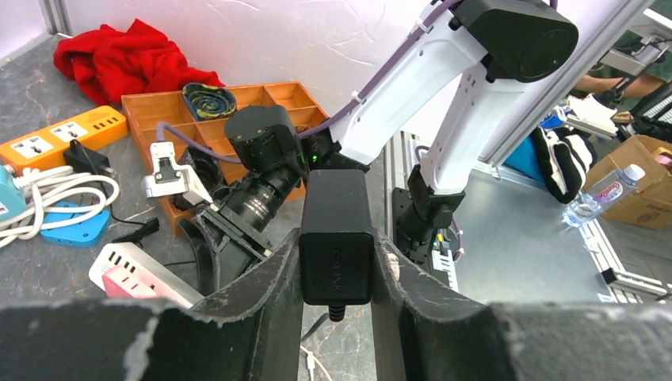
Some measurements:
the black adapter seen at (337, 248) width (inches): 1.0
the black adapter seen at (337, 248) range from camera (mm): 119
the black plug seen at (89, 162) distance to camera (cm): 46.3
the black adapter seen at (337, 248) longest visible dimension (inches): 2.5
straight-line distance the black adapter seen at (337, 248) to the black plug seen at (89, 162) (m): 0.488
